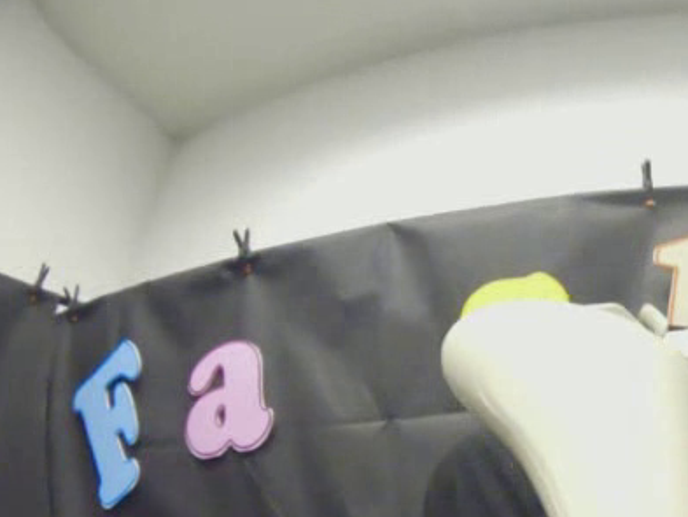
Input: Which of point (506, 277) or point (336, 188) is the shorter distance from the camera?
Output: Point (506, 277)
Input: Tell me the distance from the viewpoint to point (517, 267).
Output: 36.1 in
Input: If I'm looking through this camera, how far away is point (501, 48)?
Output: 57.9 in
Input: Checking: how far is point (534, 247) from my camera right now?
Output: 36.5 in
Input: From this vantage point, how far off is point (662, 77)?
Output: 45.3 in
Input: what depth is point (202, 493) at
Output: 36.9 in
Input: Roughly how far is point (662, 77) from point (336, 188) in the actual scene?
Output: 32.1 in
